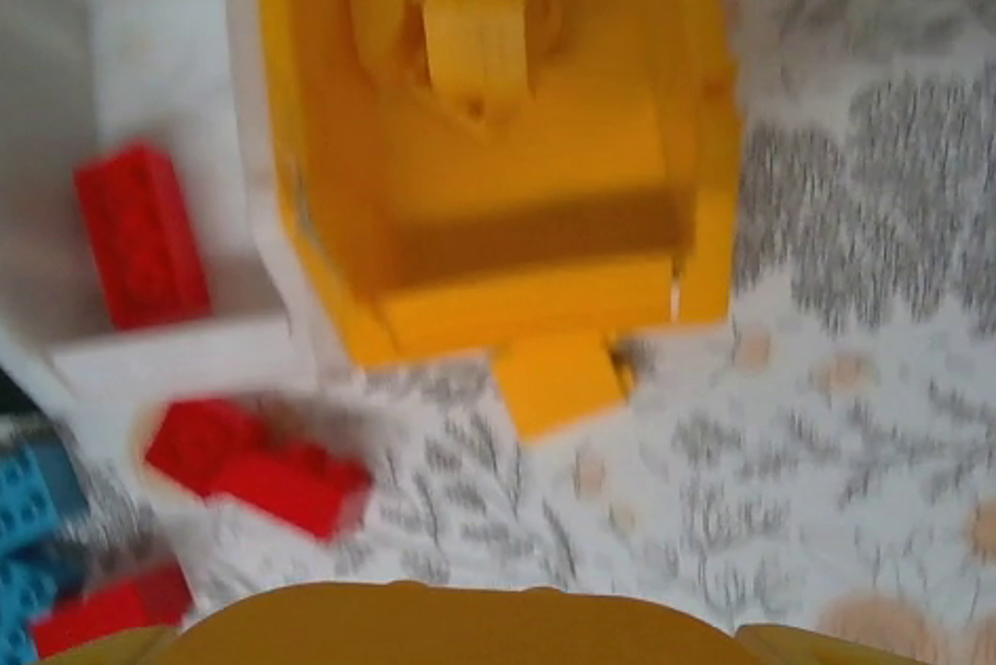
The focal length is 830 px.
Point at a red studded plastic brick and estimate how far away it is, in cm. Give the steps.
Location: (150, 267)
Endpoints: (94, 251), (188, 225)
Size in pixels = √((188 − 94)² + (251 − 225)²) = 98 px
True size ≈ 3.6 cm
Distance = focal length × true size ÷ size in pixels = 830 × 3.6 ÷ 98 = 30.5 cm
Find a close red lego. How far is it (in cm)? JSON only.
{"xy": [155, 598], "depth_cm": 30.0}
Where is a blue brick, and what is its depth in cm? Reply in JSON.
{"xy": [9, 505], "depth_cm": 31.9}
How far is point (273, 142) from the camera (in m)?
0.233
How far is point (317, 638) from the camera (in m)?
0.083
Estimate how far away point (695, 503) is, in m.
0.278
